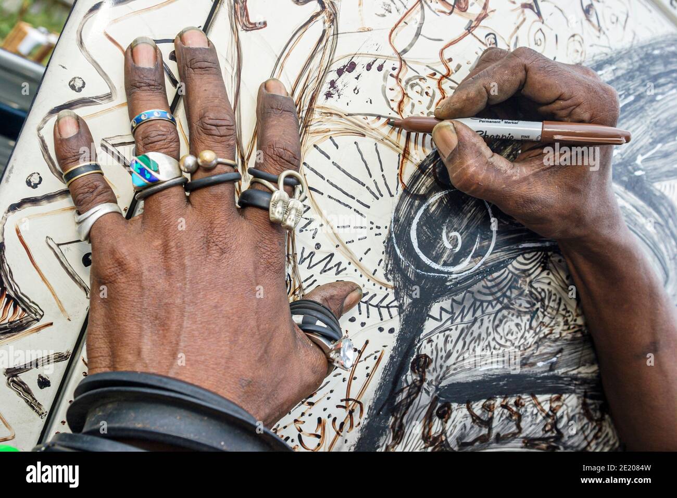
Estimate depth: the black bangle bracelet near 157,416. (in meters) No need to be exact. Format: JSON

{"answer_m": 0.29}

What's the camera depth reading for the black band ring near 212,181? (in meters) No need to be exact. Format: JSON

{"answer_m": 0.33}

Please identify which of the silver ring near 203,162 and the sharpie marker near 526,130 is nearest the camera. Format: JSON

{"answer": "silver ring"}

